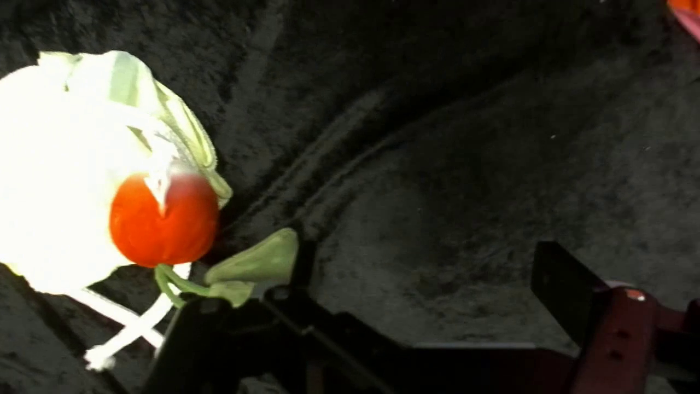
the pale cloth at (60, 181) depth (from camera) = 28.6 cm
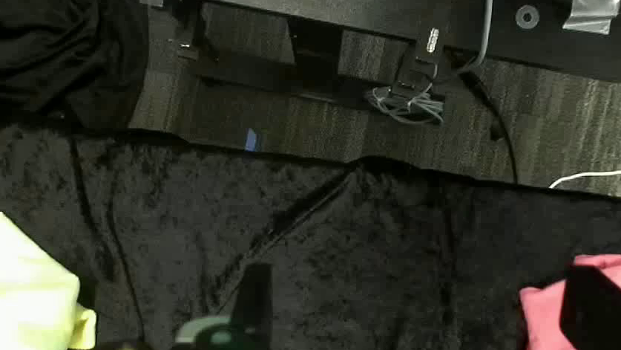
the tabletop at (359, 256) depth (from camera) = 50.0 cm
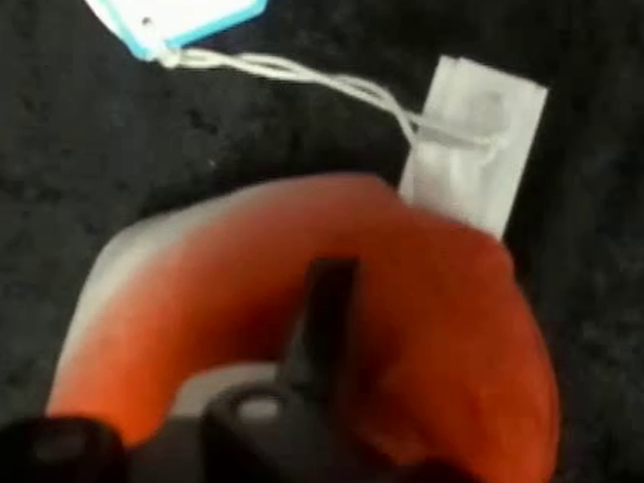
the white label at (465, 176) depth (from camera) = 21.0 cm
